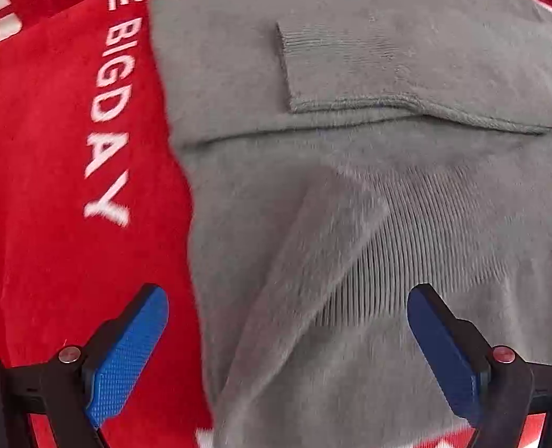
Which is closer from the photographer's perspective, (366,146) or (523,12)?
(366,146)

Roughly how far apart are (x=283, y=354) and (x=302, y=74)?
15.5 centimetres

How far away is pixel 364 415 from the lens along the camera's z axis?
0.452ft

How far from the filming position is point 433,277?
0.158 meters

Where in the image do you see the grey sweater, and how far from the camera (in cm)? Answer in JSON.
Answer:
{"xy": [391, 174], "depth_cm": 17.8}

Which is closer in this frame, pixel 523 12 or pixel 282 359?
pixel 282 359

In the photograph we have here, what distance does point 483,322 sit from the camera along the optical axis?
5.92 inches

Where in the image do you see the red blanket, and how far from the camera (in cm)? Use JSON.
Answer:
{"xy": [21, 180], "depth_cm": 21.2}

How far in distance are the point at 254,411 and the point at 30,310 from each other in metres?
0.175

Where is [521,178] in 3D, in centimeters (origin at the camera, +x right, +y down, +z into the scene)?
(16.7, -2.7, 17.7)

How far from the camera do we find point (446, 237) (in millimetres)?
164

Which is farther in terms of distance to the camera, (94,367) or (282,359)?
(282,359)

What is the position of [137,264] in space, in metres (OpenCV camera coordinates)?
(-0.082, 0.025, 0.181)

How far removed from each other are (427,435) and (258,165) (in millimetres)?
174

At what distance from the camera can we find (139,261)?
7.13 inches

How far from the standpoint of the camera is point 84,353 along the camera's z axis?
71 mm

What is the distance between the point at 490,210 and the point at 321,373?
0.138 meters

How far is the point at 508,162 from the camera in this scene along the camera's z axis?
180 mm

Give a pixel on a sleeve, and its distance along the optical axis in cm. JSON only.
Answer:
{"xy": [364, 69], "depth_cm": 18.4}

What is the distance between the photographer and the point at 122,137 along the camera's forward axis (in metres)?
0.200
